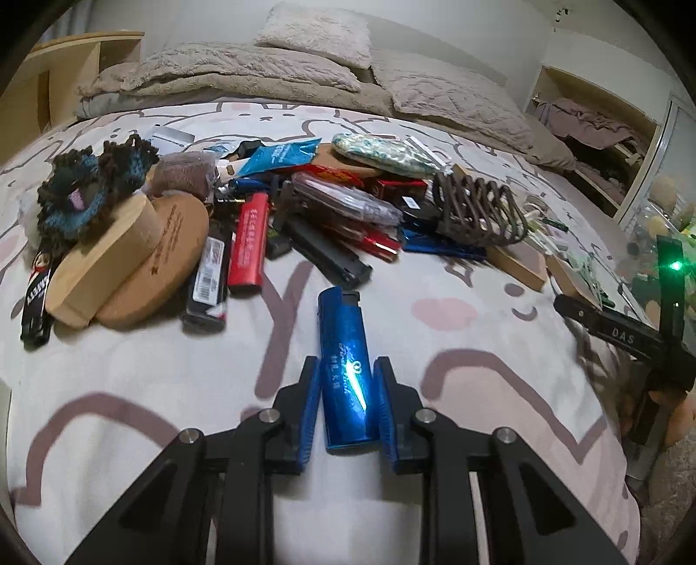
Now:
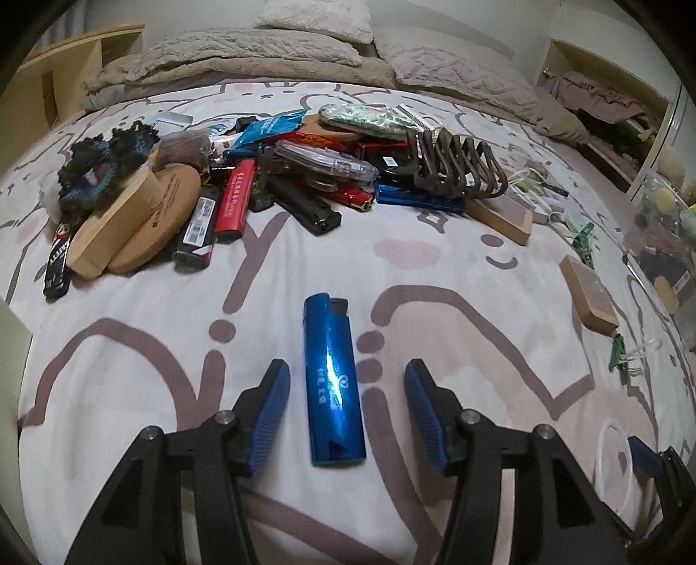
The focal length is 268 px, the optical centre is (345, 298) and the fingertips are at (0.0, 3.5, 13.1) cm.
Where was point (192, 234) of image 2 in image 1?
[203, 287]
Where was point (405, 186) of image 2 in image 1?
[424, 230]
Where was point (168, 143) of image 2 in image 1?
[169, 166]
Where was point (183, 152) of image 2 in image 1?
[185, 178]
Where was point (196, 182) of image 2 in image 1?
[203, 219]
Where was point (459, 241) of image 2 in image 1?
[487, 295]
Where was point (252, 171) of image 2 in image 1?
[267, 207]
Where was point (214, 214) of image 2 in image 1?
[225, 261]
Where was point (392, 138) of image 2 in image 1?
[412, 176]
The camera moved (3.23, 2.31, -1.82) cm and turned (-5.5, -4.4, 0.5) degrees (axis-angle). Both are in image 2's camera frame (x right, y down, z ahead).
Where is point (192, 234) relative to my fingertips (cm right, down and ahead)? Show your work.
Same point in image 1: (203, 287)
Lens distortion: too large to triangulate
Depth ≈ 14.3 cm
Right of the camera ≈ -9.4 cm
Down from the camera ≈ -4.0 cm
From the fingertips = (right, down, depth) − fingertips = (-9.4, -4.0, 14.3) − (0.0, 3.5, 13.1) = (-9.4, -7.5, 1.2) cm
Is that point where the fingertips would close? no
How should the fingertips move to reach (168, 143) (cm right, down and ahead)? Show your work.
Same point in image 1: (169, 166)
Lens distortion: too large to triangulate
Depth ≈ 15.2 cm
Right of the camera ≈ -14.0 cm
Down from the camera ≈ -12.3 cm
From the fingertips = (right, down, depth) − fingertips = (-14.0, -12.3, 15.2) − (0.0, 3.5, 13.1) = (-14.0, -15.8, 2.1) cm
Is that point where the fingertips would close? no
